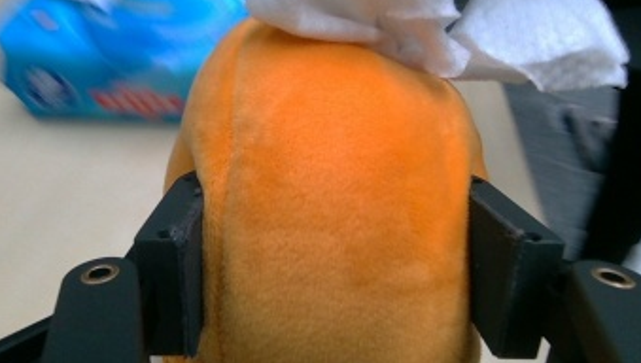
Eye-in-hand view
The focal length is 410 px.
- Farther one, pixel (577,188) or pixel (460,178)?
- Checking pixel (577,188) against pixel (460,178), the farther from the camera turns out to be pixel (577,188).
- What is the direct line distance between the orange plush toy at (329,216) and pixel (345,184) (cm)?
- The segment joining the orange plush toy at (329,216) and pixel (345,184) has a length of 0.7cm.
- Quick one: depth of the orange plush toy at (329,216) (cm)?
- The depth of the orange plush toy at (329,216) is 7.5cm.
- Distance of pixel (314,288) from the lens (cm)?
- Pixel (314,288) sits 7.3cm from the camera.
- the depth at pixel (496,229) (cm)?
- The camera is separated from pixel (496,229) by 7.8cm.
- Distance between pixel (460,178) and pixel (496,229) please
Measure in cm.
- Pixel (460,178) and pixel (496,229) are 1.4cm apart.
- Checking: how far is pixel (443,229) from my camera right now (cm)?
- Pixel (443,229) sits 8.2cm from the camera.
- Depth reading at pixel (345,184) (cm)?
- The camera sees pixel (345,184) at a depth of 7.6cm.
